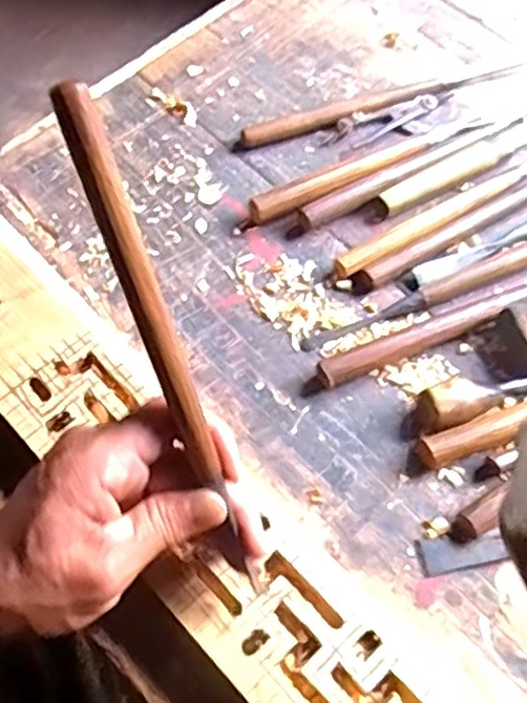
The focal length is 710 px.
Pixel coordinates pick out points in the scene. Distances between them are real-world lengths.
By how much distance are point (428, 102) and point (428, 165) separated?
69 millimetres

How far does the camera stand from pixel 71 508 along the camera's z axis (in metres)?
0.296

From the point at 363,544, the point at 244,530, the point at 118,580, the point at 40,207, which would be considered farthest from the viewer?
the point at 40,207

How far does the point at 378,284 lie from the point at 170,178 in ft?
0.574

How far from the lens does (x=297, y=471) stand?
43.4cm

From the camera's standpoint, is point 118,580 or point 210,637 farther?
point 210,637

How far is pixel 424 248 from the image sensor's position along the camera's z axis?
50.4 centimetres

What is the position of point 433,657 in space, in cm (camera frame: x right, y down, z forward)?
(9.1, 16.4, 38.2)

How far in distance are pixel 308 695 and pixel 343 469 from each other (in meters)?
0.131

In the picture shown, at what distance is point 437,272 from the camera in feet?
1.639

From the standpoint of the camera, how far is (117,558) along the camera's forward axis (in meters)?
0.301

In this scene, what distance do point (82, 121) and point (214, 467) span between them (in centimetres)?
15.6

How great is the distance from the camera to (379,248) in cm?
49.8

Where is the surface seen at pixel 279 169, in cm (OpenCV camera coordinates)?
(1.2, -14.0, 55.0)

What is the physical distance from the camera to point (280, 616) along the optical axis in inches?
14.92

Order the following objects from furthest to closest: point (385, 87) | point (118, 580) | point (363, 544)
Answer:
point (385, 87)
point (363, 544)
point (118, 580)

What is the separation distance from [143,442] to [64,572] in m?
0.063

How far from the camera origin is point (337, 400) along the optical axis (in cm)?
45.7

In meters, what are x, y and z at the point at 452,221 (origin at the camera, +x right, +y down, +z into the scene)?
(0.136, -0.093, 0.516)

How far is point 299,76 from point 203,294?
22.4cm

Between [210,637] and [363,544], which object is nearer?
[210,637]

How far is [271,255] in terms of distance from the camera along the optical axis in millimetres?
505

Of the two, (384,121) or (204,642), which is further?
(384,121)
